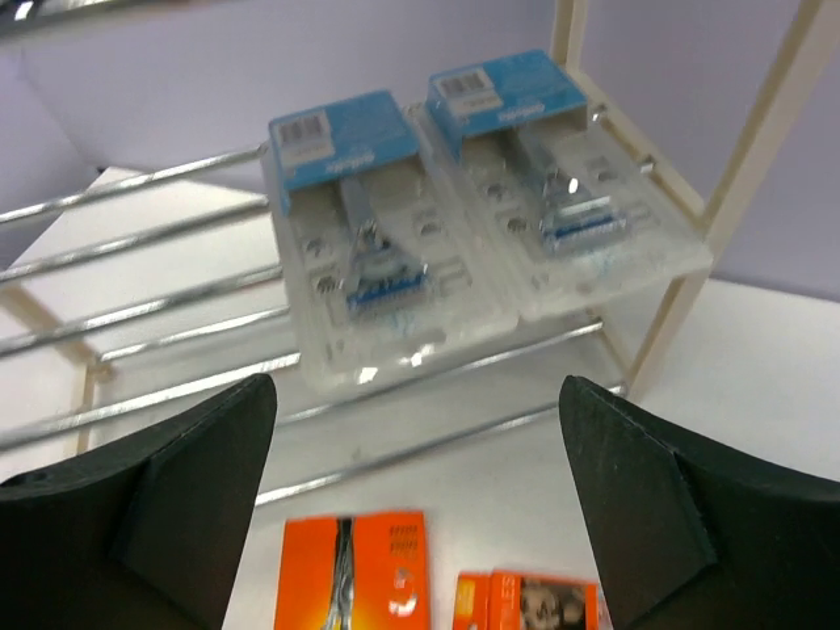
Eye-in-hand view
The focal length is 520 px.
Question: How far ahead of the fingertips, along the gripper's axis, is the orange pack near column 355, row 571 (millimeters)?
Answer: roughly 7 millimeters

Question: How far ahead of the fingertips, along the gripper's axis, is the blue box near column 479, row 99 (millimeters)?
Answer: roughly 220 millimeters

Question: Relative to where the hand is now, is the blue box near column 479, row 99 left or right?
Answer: right

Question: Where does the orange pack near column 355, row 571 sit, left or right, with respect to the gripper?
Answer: left

